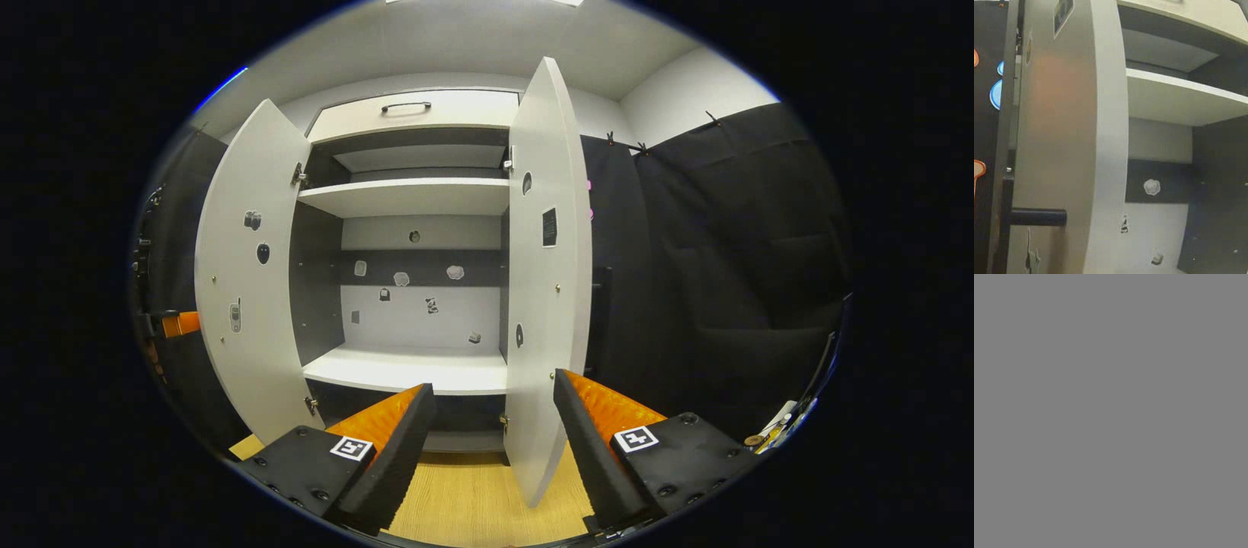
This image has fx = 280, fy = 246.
In this image, the depth of the surface at (1131, 173) is roughly 8.4in.
distance from the surface at (1186, 236) to the surface at (974, 3) is roughly 11.7in
The surface at (1183, 220) lies at roughly 9.0in from the camera.
